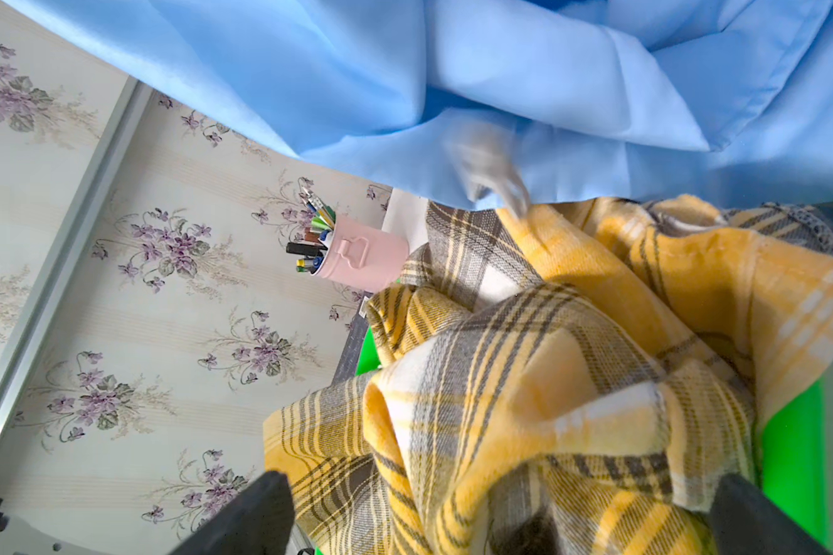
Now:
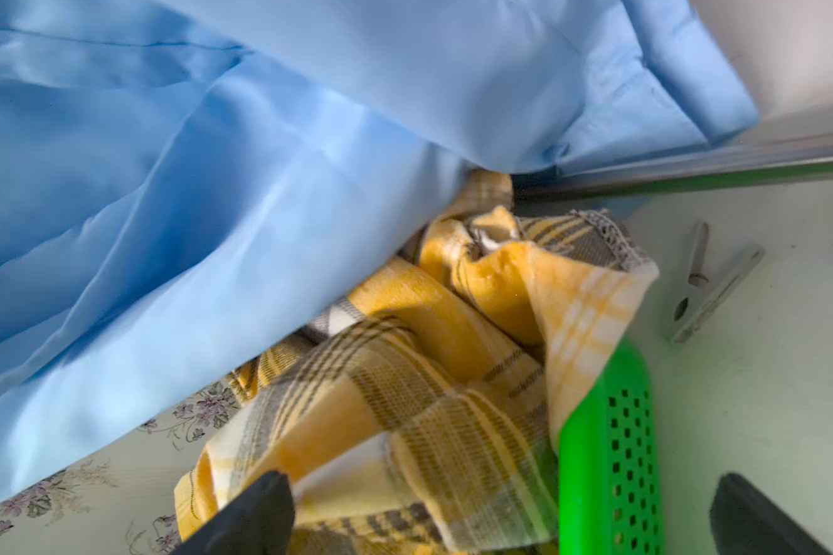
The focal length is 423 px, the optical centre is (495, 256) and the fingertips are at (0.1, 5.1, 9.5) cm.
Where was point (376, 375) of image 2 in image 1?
[589, 334]
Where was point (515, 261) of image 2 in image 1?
[724, 246]
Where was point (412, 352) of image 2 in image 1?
[610, 319]
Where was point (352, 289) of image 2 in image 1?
[534, 248]
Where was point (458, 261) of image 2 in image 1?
[641, 240]
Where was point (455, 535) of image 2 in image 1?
[689, 489]
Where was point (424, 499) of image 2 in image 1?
[673, 450]
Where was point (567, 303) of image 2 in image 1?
[805, 292]
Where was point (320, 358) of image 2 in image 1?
[511, 312]
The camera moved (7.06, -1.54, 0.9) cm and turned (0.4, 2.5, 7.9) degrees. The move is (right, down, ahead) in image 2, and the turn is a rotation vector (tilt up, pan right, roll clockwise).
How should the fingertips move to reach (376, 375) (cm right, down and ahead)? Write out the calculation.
Same point in image 1: (589, 334)
Lens distortion: small
Corrected for the turn = (589, 334) rotated by (-0.4, -2.5, -7.9) degrees = (580, 324)
Parallax in x = 580 - 376 = 204 px
Pixels from centre = 580 - 495 = 85 px
Depth = (focal length · move right - pixels from centre · move ahead) / parallax = (423 · 7.06 - 85 · 0.9) / 204 = (2986.38 - 76.5) / 204 = 2909.88 / 204 = 14.3 cm
Right of the camera ≈ -4.1 cm
Down from the camera ≈ 3.8 cm
From the fingertips = (right, down, depth) - fingertips = (-4.1, 3.8, 14.3) - (0.1, 5.1, 9.5) = (-4.2, -1.3, 4.8) cm
Between the fingers? no
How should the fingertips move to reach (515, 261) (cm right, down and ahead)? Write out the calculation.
Same point in image 1: (724, 246)
Lens distortion: small
Corrected for the turn = (724, 246) rotated by (-0.4, -2.5, -7.9) degrees = (697, 220)
Parallax in x = 697 - 515 = 182 px
Pixels from centre = 697 - 495 = 202 px
Depth = (focal length · move right - pixels from centre · move ahead) / parallax = (423 · 7.06 - 202 · 0.9) / 182 = (2986.38 - 181.8) / 182 = 2804.58 / 182 = 15.4 cm
Right of the camera = (x - centre x) · depth / focal length = (515 - 495) · 15.4 / 423 = 0.7 cm
Down from the camera = (y - centre y) · depth / focal length = (261 - 256) · 15.4 / 423 = 0.2 cm
From the fingertips = (right, down, depth) - fingertips = (0.7, 0.2, 15.4) - (0.1, 5.1, 9.5) = (0.6, -4.9, 5.9) cm
Between the fingers? no
